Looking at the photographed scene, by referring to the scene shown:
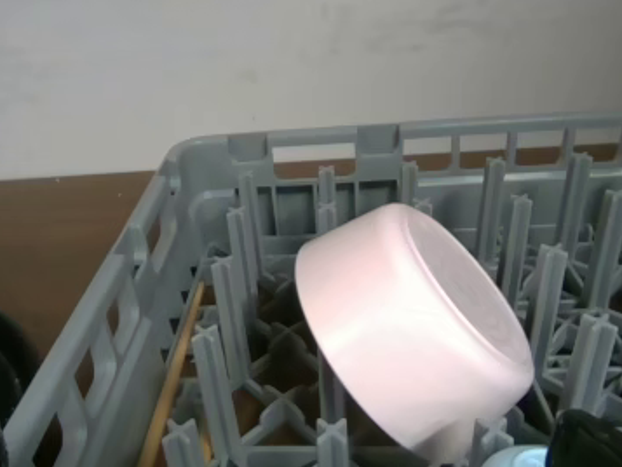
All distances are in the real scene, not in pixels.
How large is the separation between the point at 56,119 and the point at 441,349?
1.797 feet

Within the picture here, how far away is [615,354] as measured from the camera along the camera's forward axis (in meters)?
0.34

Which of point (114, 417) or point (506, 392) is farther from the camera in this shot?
point (114, 417)

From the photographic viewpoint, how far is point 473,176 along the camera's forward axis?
43.0 cm

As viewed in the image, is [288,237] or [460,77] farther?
[460,77]

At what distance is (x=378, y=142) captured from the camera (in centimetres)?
42.9

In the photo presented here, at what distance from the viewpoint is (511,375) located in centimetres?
22.6

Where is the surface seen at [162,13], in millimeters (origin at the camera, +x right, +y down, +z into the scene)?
(-150, -223, 559)

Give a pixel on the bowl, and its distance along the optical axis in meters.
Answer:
[415, 318], 0.216 meters

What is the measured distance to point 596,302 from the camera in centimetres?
37.4

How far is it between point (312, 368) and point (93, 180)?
1.368ft

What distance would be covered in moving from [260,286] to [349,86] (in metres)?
0.28

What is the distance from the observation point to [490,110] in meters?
0.61

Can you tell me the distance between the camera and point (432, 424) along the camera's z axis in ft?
0.73

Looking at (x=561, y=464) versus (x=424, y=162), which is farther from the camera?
(x=424, y=162)

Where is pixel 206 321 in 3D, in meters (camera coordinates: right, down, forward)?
(-0.069, 0.058, 0.371)

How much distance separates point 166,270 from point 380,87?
343mm

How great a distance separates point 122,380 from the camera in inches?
10.75
